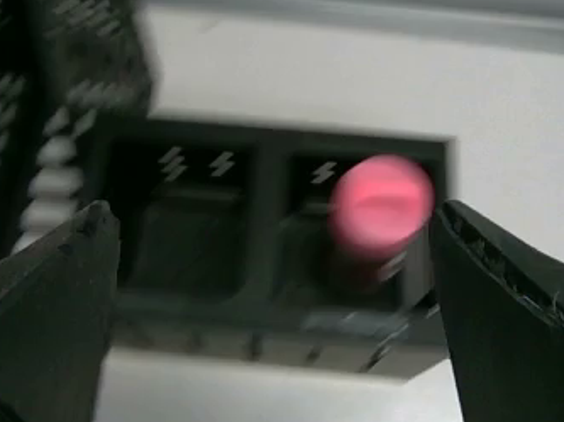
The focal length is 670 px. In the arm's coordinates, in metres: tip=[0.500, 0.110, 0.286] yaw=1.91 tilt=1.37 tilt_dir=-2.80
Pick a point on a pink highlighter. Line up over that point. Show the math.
Pink highlighter: at (383, 200)
Going straight down, the gripper lands at: (275, 396)
Offset right in the image ≈ 0.050 m
Offset up in the image ≈ 0.064 m
Image right, in the arm's axes = (cos(yaw), sin(yaw)) = (cos(1.91), sin(1.91)) = (-0.333, 0.943)
Image up, in the arm's axes = (-sin(yaw), cos(yaw)) = (-0.943, -0.333)
Move = offset right * image right + offset up * image up = 0.050 * (-0.333, 0.943) + 0.064 * (-0.943, -0.333) = (-0.077, 0.026) m
Target = tip + move = (0.500, 0.110) + (-0.077, 0.026) = (0.423, 0.136) m
Distance to move = sqrt((-0.077)^2 + 0.026^2) = 0.081 m
Lined up before the move (within 0.02 m)? 0.081 >= 0.02, so no
